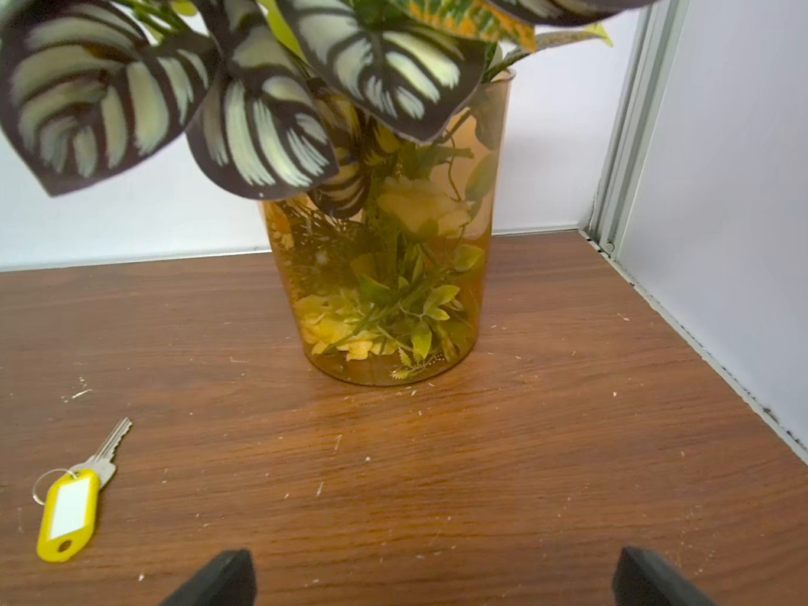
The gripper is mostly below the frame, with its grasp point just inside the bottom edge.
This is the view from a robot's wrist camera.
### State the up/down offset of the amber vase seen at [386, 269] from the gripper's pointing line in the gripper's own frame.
Up 22 mm

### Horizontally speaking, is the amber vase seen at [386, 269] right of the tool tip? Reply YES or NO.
NO

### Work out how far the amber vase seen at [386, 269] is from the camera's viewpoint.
236 mm

